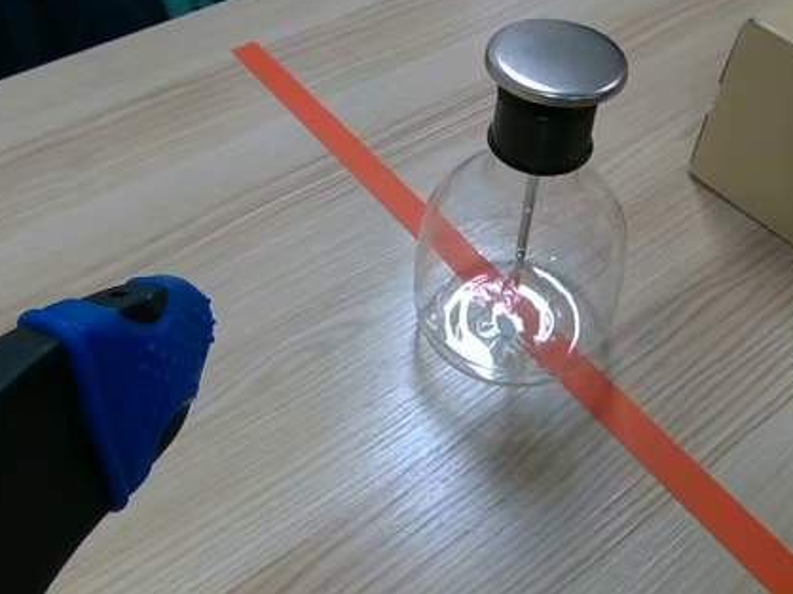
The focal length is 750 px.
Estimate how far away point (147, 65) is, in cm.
50.9
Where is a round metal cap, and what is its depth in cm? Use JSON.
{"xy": [549, 61], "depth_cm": 25.1}
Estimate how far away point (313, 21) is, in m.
0.546
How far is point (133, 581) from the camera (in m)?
0.292
